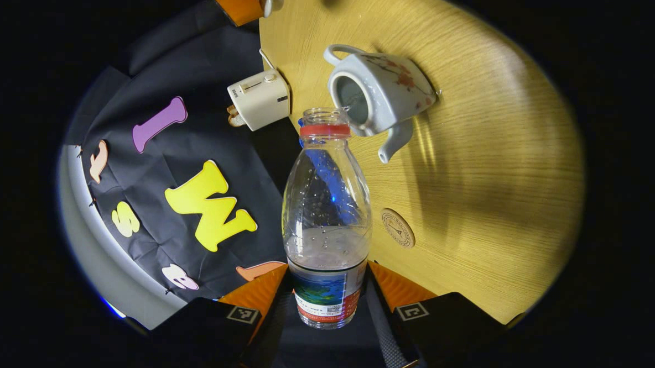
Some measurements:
- nearest pick (pixel [250, 297], pixel [335, 293]): pixel [250, 297]
- camera-to-pixel [317, 277] distance: 10.1 centimeters
- distant one of pixel [233, 257], pixel [341, 238]: pixel [233, 257]
- estimated depth of pixel [336, 301]: 10.4 centimeters
- measured depth of pixel [255, 68]: 48.9 centimeters
